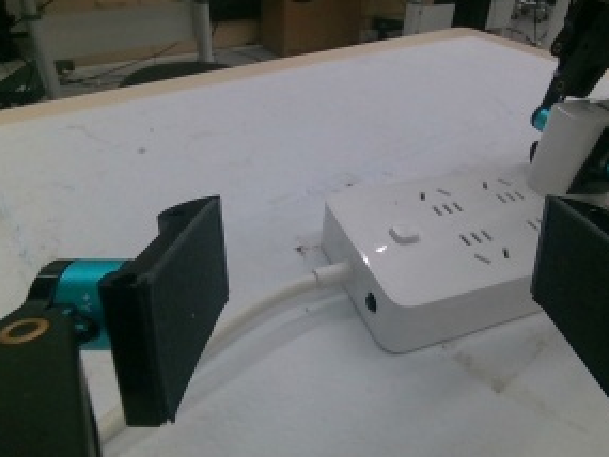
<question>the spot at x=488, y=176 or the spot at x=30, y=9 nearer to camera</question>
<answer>spot at x=488, y=176</answer>
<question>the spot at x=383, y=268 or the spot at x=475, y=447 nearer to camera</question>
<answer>spot at x=475, y=447</answer>
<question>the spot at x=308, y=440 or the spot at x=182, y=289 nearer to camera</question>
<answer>spot at x=182, y=289</answer>
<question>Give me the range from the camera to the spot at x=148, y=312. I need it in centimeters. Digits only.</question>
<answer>7.2</answer>
